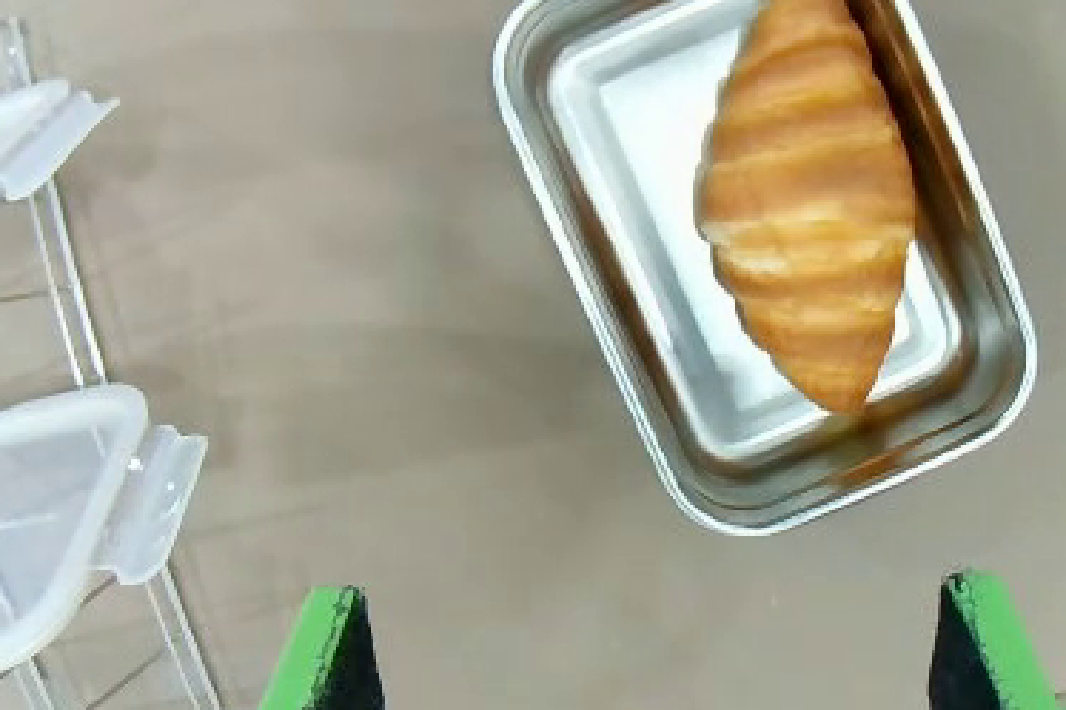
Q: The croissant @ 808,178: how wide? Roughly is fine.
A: My estimate is 7 cm.
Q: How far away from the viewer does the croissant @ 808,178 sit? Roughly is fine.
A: About 32 cm from the camera.
